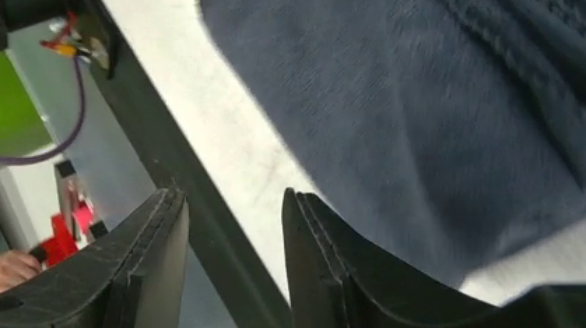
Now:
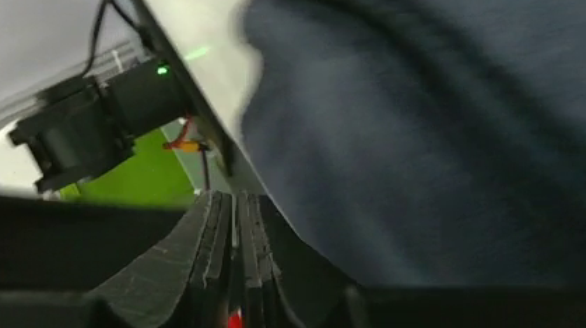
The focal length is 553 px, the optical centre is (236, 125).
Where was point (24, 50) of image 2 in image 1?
out of view
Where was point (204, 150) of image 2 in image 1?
[81, 55]
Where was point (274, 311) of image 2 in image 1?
on the gripper
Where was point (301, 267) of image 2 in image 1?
on the gripper
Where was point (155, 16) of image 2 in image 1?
out of view
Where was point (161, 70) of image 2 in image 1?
out of view
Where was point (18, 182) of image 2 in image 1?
out of view
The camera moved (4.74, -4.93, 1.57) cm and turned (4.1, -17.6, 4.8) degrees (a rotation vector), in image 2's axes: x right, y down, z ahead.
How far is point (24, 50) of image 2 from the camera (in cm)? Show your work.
Match in image 1: out of view, so can't triangulate
Depth: about 79.8 cm
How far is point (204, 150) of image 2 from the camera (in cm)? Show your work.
Match in image 1: (81, 55)
Lens distortion: small
Without the rotation = (81, 55) rotated by (-4.1, 17.6, -4.8) degrees = (252, 103)
Parallax in x = 252 - 204 = 48 px
Pixels from centre = 252 - 236 = 16 px
Depth = (focal length * move right - pixels from centre * move ahead) / parallax = (553 * 4.74 - 16 * 1.57) / 48 = (2621.22 - 25.12) / 48 = 2596.1 / 48 = 54.1 cm
